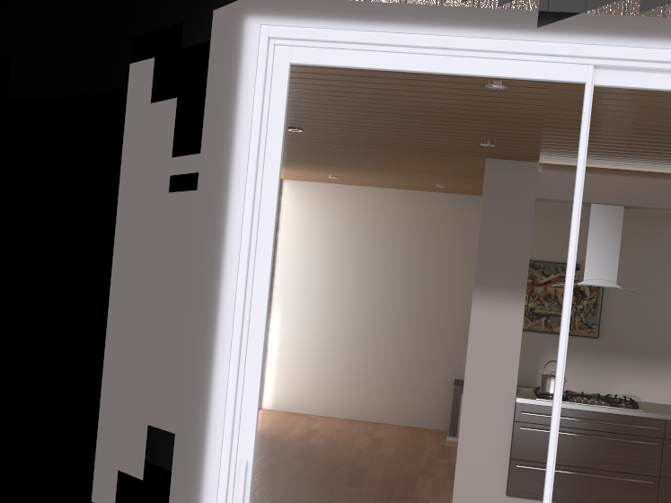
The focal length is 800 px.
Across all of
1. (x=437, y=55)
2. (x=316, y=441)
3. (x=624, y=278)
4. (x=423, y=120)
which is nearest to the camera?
(x=437, y=55)

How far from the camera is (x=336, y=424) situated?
28.9ft

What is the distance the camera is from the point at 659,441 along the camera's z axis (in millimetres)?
5745

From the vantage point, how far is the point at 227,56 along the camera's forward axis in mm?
2857

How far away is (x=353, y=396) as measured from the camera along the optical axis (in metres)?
9.17

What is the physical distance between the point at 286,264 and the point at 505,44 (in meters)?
6.80

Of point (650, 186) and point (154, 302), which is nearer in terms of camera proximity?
point (154, 302)

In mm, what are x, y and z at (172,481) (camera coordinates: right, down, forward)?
(-584, 824, 2847)

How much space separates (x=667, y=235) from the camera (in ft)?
28.4

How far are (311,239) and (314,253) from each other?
17 cm

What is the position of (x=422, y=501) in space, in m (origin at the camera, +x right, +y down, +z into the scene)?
(0.68, 1.95, 6.12)

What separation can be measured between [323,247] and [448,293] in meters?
1.54

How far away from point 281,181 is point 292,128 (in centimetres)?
379

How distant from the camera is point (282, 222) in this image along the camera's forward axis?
937cm

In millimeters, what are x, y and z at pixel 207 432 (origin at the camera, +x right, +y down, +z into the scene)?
(-456, 644, 2831)

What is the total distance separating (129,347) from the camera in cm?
289

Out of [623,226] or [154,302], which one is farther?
[623,226]

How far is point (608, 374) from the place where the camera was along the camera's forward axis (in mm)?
8703

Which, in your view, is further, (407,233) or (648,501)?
(407,233)

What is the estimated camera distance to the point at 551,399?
19.5ft

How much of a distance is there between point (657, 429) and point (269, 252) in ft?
13.4

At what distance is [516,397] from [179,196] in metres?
3.87

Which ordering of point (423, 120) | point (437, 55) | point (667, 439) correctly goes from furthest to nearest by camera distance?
point (667, 439) > point (423, 120) > point (437, 55)
